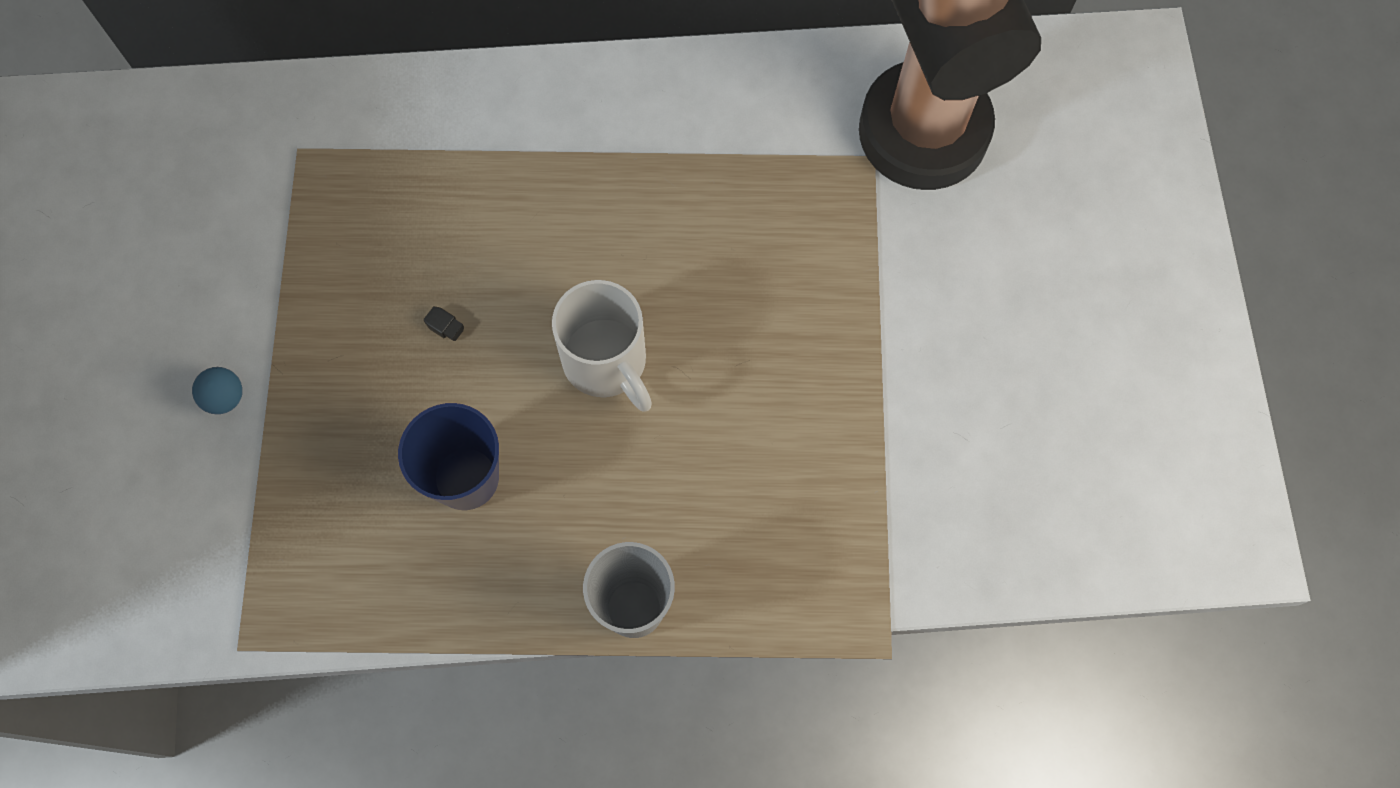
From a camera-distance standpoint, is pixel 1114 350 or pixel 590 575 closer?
pixel 590 575

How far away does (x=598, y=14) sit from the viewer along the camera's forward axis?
1.533 m

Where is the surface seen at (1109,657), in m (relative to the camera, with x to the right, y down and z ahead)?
(0.513, 0.330, 1.654)

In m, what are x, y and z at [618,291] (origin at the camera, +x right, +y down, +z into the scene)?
(-0.066, -0.083, 1.067)

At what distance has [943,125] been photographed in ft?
3.671

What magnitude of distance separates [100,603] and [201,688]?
616mm

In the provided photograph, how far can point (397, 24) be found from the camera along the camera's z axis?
1523 millimetres

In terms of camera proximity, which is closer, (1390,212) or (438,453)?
(438,453)

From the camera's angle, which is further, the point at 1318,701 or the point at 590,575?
the point at 1318,701

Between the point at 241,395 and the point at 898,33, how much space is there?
0.676 metres

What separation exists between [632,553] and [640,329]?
7.09 inches

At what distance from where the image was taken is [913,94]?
1096 mm

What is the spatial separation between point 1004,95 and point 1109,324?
0.238 m

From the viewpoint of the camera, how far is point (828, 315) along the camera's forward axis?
1145 millimetres

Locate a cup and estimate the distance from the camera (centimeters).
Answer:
(629, 589), 106.4 centimeters

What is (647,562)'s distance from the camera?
39.60 inches

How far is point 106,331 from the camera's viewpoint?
113.8 cm

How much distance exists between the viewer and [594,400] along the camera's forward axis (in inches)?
44.04
